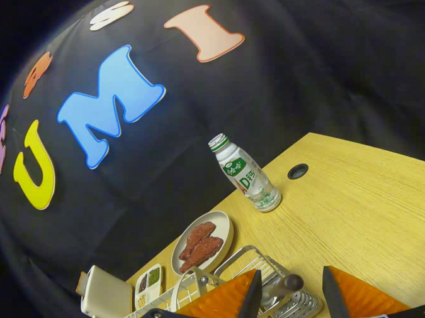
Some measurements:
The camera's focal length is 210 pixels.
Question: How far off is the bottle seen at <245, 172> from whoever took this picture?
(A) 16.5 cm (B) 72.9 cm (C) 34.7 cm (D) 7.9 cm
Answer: (C) 34.7 cm

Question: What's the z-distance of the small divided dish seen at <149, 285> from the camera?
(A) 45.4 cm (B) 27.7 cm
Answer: (A) 45.4 cm

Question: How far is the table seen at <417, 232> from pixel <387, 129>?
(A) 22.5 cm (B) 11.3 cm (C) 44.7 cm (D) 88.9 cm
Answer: (C) 44.7 cm

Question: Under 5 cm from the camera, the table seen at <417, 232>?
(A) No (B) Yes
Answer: (A) No

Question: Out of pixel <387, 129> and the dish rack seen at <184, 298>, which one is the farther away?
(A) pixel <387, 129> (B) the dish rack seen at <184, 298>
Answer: (A) pixel <387, 129>

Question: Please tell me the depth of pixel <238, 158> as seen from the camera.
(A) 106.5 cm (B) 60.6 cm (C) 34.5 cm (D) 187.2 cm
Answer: (C) 34.5 cm

